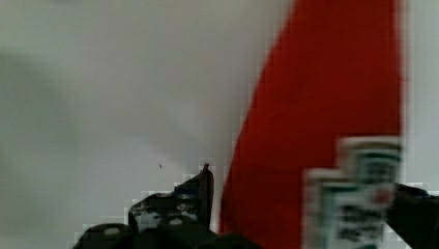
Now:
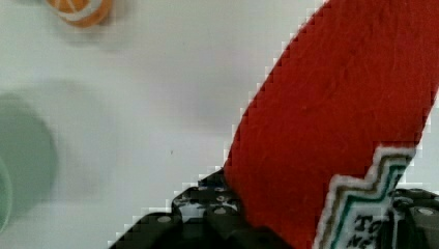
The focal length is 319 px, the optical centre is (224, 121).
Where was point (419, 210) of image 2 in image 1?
on the gripper
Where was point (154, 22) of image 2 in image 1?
out of view
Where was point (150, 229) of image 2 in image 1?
on the gripper
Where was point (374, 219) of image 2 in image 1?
on the gripper
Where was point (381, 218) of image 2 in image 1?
on the gripper
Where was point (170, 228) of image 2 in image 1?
on the gripper
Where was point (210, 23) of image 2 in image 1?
out of view
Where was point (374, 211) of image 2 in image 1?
moved
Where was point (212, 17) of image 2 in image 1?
out of view
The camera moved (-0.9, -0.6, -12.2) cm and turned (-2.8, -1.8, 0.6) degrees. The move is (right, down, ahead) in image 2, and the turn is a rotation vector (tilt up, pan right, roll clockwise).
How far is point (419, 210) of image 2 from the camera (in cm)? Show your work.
Match in image 1: it moves with the camera, so can't triangulate
Estimated depth ≈ 11.1 cm
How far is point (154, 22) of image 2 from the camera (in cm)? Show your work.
Match in image 1: out of view, so can't triangulate
Estimated depth ≈ 30.7 cm
